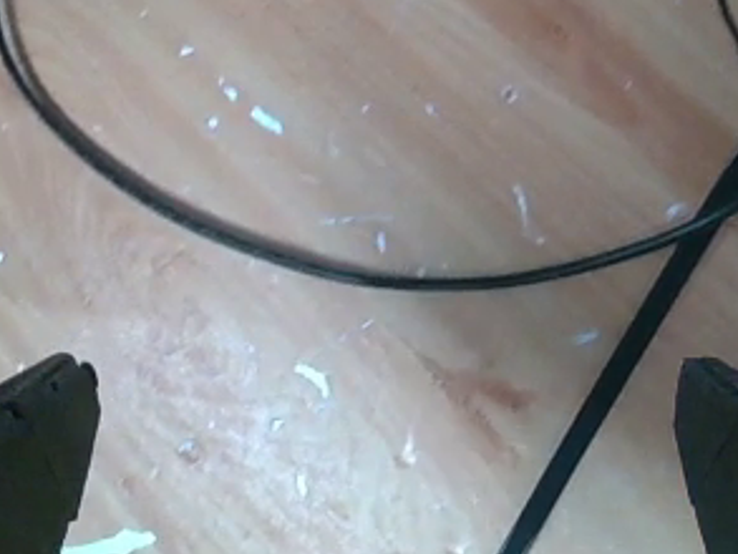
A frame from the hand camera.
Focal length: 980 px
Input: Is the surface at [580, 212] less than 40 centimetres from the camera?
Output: yes
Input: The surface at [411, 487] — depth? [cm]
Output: 20.3 centimetres
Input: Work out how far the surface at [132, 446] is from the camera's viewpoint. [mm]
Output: 227 millimetres
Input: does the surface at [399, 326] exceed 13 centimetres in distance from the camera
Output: yes
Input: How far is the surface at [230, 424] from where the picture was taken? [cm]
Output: 21.8 centimetres
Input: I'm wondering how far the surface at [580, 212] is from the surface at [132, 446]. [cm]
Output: 11.4 centimetres
